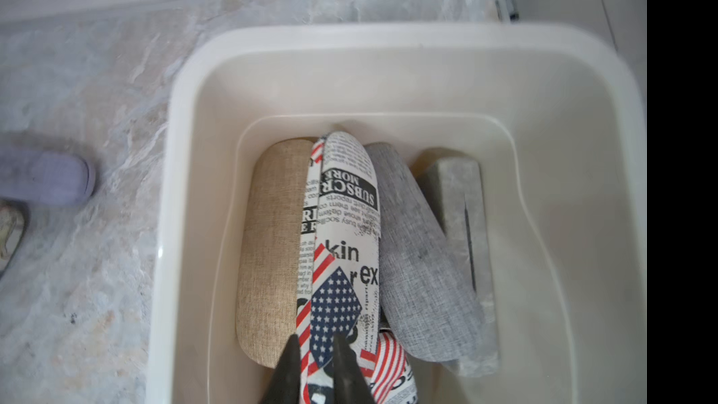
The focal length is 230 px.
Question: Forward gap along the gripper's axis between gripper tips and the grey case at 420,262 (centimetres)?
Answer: 6.8 centimeters ahead.

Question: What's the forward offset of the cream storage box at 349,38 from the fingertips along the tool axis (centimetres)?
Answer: The cream storage box at 349,38 is 8.5 centimeters ahead.

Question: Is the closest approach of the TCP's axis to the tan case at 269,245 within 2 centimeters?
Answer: no

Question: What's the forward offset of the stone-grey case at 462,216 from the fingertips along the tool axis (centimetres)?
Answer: Roughly 10.2 centimeters.

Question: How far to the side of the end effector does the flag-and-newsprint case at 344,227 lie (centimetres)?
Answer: Close to 1.6 centimeters right.

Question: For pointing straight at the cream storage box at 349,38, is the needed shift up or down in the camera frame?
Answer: Up, as the camera sees it.

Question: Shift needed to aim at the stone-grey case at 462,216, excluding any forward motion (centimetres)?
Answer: Needs 12.0 centimeters right and 0.4 centimeters up to point at the stone-grey case at 462,216.

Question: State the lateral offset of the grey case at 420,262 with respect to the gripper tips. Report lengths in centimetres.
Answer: Roughly 7.5 centimeters right.

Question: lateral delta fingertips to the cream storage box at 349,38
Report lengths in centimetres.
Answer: Looks like 1.8 centimeters right.

